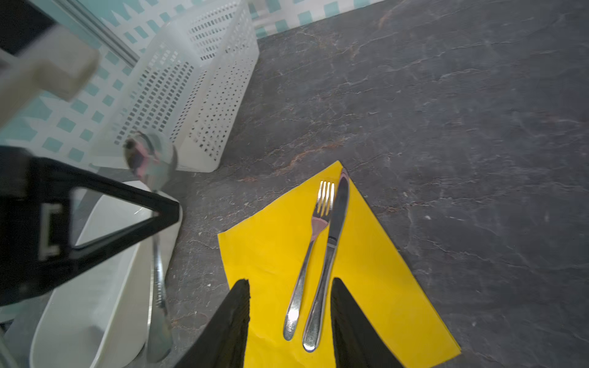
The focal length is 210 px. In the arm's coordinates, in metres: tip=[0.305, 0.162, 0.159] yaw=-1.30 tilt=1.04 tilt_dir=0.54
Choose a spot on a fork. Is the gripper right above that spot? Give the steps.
Fork: pixel (324, 206)
Going straight down, the gripper lands at: (345, 297)
Error right in the image ≈ -0.012 m
Error up in the image ≈ 0.094 m
Image right, in the arm's axes = (cos(yaw), sin(yaw)) = (cos(-1.30), sin(-1.30)) = (0.267, -0.964)
Image up, in the arm's axes = (-sin(yaw), cos(yaw)) = (0.964, 0.267)
Move = error right * image right + error up * image up = -0.012 * (0.267, -0.964) + 0.094 * (0.964, 0.267) = (0.087, 0.037) m
Goal = tip + move = (0.305, 0.162) + (0.087, 0.037) = (0.392, 0.199) m
Distance to move = sqrt(0.087^2 + 0.037^2) = 0.095 m
Lined up (within 0.02 m)? 0.095 >= 0.02, so no
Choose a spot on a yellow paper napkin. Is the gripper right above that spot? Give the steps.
Yellow paper napkin: pixel (264, 244)
Going straight down, the gripper lands at: (345, 297)
Error right in the image ≈ -0.095 m
Error up in the image ≈ 0.058 m
Image right, in the arm's axes = (cos(yaw), sin(yaw)) = (cos(-1.30), sin(-1.30)) = (0.267, -0.964)
Image up, in the arm's axes = (-sin(yaw), cos(yaw)) = (0.964, 0.267)
Move = error right * image right + error up * image up = -0.095 * (0.267, -0.964) + 0.058 * (0.964, 0.267) = (0.031, 0.107) m
Goal = tip + move = (0.305, 0.162) + (0.031, 0.107) = (0.336, 0.269) m
Distance to move = sqrt(0.031^2 + 0.107^2) = 0.111 m
Lined up (within 0.02 m)? 0.111 >= 0.02, so no
